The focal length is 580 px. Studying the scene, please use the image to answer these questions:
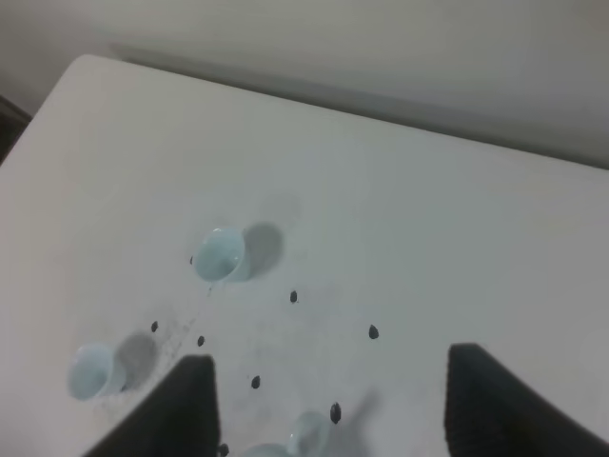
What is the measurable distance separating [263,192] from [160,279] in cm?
14.2

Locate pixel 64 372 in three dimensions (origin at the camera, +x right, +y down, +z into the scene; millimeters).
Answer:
(-256, 150, 617)

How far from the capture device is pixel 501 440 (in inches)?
3.53

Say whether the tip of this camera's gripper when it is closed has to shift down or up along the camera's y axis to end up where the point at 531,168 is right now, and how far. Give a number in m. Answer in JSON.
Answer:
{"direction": "up", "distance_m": 0.081}

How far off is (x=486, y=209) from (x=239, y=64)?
37.5 centimetres

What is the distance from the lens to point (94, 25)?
0.818 meters

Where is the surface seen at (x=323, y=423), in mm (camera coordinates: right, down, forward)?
(13, 157, 473)

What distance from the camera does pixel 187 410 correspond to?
0.095 metres

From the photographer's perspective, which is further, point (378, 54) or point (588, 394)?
point (378, 54)

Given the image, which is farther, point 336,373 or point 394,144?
point 394,144

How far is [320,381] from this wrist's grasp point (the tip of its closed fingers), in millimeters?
382

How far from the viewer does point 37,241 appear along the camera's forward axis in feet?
2.373

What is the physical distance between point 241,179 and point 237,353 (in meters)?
0.189

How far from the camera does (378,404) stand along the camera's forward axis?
0.461 metres

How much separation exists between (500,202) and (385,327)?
0.465 feet

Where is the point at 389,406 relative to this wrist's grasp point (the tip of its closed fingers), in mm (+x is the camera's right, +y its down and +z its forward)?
(62, 108, 336)

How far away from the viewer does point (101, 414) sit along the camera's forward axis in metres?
0.573

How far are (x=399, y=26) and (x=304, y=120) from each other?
0.489 ft

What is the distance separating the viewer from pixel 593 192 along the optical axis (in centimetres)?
45.9

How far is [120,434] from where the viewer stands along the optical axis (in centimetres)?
8.7

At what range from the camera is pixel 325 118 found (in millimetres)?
606

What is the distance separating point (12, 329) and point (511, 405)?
70.0cm

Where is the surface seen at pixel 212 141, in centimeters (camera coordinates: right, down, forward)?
(-10.8, -10.2, 66.4)

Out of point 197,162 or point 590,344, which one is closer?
point 590,344

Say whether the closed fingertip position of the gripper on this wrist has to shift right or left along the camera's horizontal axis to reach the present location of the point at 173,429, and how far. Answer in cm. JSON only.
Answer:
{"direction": "left", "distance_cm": 2.3}

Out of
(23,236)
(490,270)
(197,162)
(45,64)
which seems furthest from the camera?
(45,64)

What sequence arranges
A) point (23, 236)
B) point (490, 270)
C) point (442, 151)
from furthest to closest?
1. point (23, 236)
2. point (442, 151)
3. point (490, 270)
